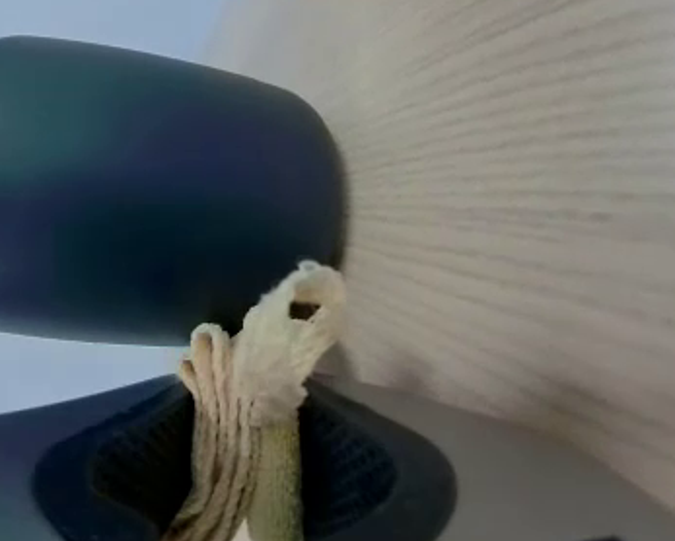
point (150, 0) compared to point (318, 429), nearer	point (318, 429)
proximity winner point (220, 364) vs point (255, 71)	point (220, 364)
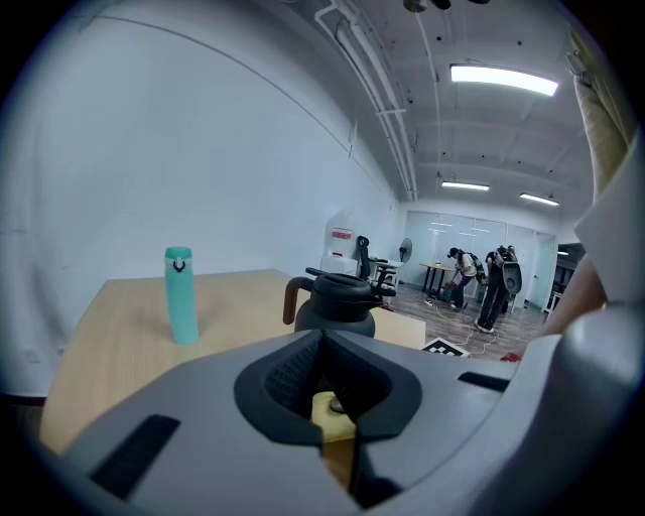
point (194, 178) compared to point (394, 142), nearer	point (194, 178)
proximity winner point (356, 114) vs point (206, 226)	point (206, 226)
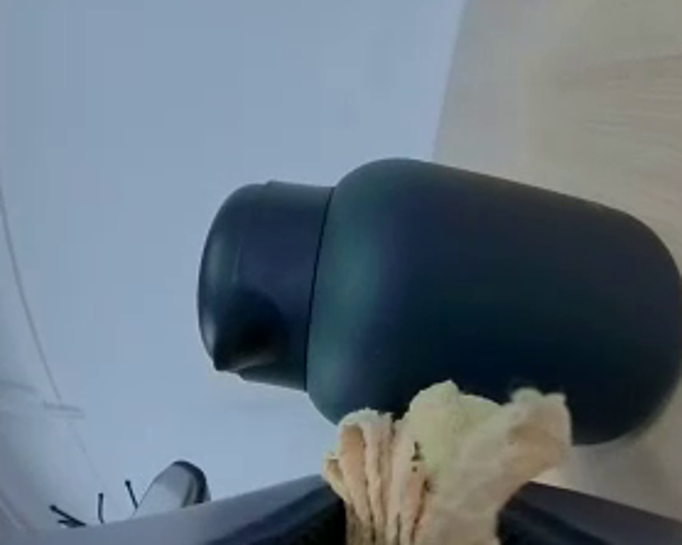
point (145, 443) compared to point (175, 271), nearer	point (175, 271)
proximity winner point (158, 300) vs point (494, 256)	point (494, 256)
